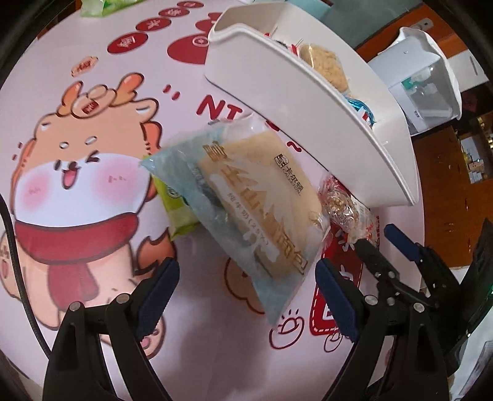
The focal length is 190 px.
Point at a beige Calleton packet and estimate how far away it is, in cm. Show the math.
Position in the image: (259, 183)
Opposite edges: (232, 141), (310, 263)
Span in pixels = √((310 − 232)² + (263 − 141)²) = 145 px
Actual span ≈ 10.4 cm
Depth = focal length × actual span ÷ span in pixels = 190 × 10.4 ÷ 145 = 13.6 cm
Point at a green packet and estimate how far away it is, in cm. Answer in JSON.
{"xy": [184, 220], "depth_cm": 12.7}
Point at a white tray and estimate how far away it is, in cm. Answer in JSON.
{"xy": [245, 63], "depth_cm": 13.1}
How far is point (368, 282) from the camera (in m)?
0.226
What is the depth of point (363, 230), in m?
0.205
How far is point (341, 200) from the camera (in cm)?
18.0
